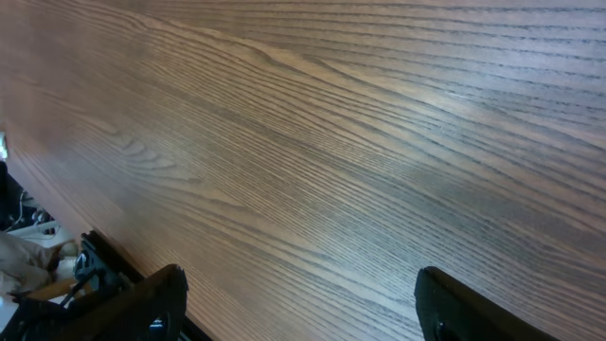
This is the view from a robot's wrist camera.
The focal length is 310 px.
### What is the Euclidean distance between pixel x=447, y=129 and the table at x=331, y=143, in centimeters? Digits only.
9.2

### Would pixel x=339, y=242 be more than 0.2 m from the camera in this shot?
yes

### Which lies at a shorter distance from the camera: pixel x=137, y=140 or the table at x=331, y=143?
table at x=331, y=143

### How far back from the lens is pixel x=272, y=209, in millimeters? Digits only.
312

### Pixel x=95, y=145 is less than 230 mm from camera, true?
no

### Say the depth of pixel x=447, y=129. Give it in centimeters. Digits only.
21.7

